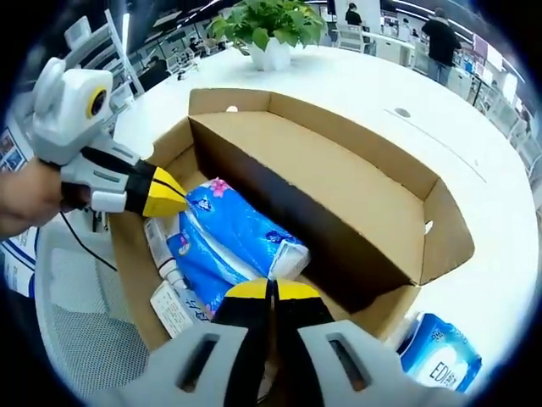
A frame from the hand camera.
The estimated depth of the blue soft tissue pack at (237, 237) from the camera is 14 centimetres.
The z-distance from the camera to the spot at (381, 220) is 10 centimetres.
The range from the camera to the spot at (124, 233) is 15 centimetres.
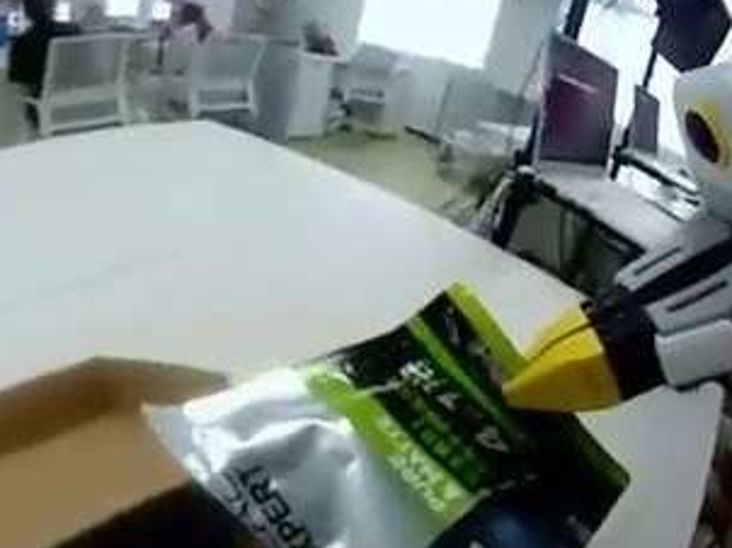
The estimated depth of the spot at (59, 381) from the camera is 28 centimetres.
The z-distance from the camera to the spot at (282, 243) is 61 centimetres.
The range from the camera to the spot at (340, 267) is 59 centimetres.
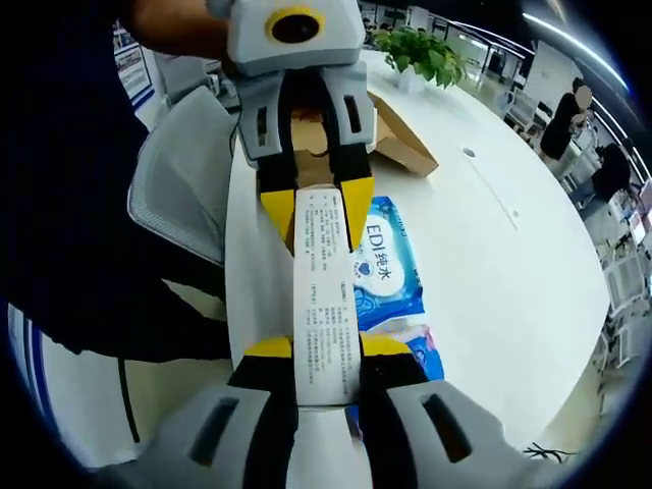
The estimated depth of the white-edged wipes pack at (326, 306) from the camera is 9 centimetres.
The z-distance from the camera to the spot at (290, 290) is 27 centimetres.
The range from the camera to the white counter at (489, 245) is 31 centimetres.
